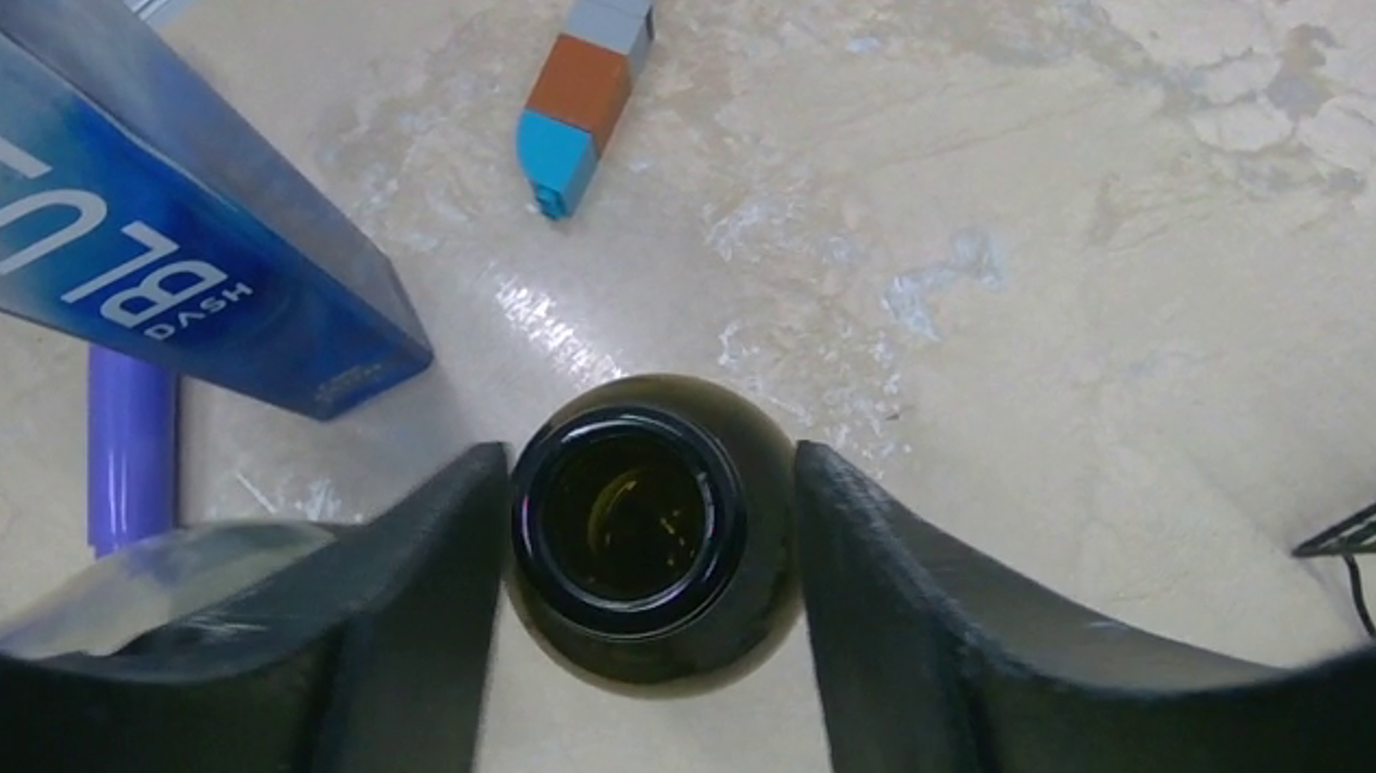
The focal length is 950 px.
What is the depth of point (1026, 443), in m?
0.40
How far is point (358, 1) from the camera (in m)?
0.45
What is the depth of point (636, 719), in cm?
38.0
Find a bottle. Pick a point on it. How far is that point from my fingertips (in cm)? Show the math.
Where the fingertips would meet: at (643, 516), depth: about 14.8 cm
Bottle: at (654, 565), depth: about 11.8 cm
Ahead = object depth - fingertip depth = 11.8 - 14.8 = -3.0 cm
Right of the fingertips: about 0.2 cm
Down from the fingertips: about 0.1 cm
Straight-line distance = sqrt(ahead^2 + right^2 + down^2) = sqrt((-3.0)^2 + 0.2^2 + 0.1^2) = 3.0 cm
